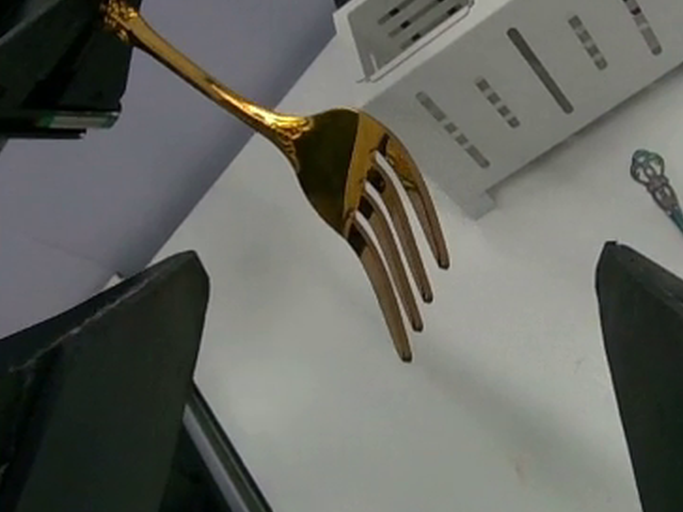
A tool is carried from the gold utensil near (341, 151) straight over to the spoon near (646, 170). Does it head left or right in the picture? Right.
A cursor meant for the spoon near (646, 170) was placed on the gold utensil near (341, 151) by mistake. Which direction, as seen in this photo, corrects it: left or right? Right.
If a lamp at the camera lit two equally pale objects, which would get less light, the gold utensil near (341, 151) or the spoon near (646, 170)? The spoon.
